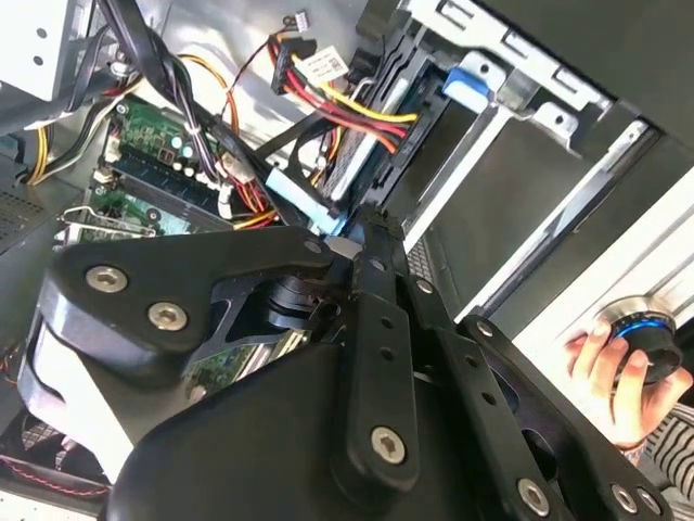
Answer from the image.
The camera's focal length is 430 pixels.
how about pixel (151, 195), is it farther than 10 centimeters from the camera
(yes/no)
yes
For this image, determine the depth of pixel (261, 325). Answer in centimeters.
roughly 10.6 centimeters
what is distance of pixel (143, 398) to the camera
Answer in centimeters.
roughly 6.6 centimeters
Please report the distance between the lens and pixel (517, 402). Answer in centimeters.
roughly 10.3 centimeters
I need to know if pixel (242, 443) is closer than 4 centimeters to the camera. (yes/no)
no
